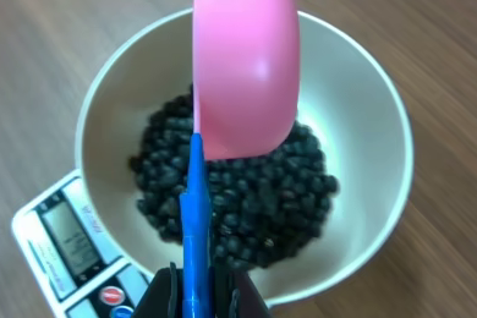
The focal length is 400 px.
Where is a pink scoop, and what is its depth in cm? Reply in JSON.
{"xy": [246, 16], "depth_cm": 12.2}
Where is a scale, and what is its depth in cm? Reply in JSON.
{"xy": [93, 284], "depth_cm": 25.5}
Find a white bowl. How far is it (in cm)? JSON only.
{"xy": [351, 108], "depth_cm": 23.4}
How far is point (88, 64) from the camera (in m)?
0.350
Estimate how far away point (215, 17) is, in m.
0.122
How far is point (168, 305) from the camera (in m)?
0.073
